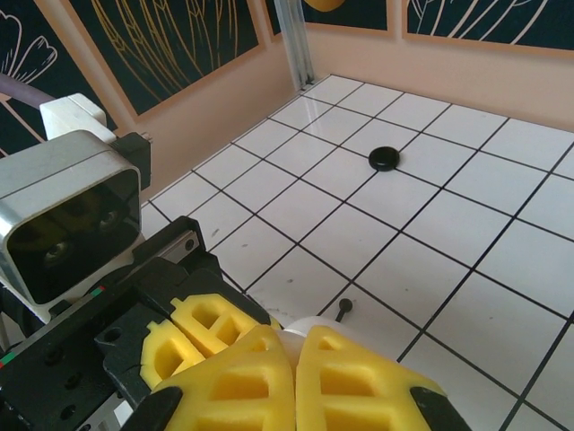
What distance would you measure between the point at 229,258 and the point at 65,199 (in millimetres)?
427

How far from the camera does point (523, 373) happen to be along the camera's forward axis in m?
0.329

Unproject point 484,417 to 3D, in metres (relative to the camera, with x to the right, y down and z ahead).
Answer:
(0.177, 0.177, 0.313)

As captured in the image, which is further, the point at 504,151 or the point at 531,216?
the point at 504,151

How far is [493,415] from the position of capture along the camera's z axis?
1.025 feet

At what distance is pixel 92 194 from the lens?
0.325 feet

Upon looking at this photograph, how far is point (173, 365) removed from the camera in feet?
0.408

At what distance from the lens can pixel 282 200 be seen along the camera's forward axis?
570mm

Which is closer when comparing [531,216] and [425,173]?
[531,216]

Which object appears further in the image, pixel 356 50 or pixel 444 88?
pixel 356 50

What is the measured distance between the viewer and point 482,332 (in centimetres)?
36.2

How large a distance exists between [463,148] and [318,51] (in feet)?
1.397

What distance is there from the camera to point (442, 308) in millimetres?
389

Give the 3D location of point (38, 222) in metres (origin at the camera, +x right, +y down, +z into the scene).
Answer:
(-0.063, 0.001, 0.089)

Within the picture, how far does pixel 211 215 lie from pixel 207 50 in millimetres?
348

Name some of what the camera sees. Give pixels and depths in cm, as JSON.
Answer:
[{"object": "flat black round disc", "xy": [386, 159], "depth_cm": 55.5}]

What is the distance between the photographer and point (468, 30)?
54.6cm

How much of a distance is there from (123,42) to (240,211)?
35.0cm
